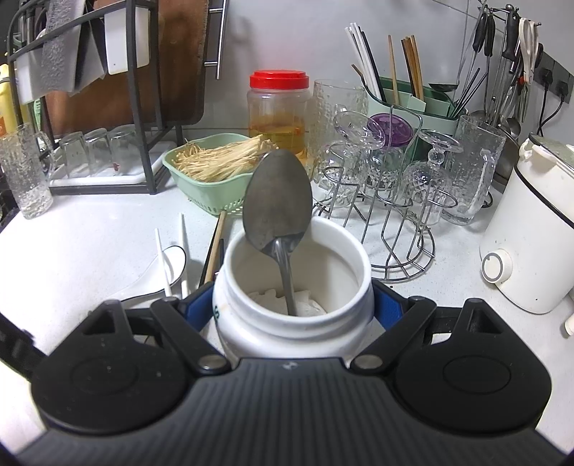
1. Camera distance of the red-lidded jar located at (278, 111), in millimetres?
364
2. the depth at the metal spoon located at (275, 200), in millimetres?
116
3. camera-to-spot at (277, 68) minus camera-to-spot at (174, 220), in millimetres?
84
